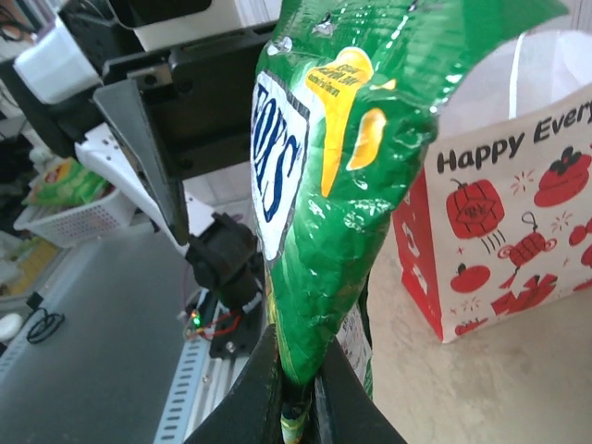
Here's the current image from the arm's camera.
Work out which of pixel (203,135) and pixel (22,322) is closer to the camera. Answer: Pixel (203,135).
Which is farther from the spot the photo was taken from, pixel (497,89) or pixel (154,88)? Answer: Pixel (497,89).
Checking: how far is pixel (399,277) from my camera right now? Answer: 51.6 cm.
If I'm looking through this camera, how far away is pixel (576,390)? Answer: 34.7 cm.
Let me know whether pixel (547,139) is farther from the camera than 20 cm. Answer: Yes.
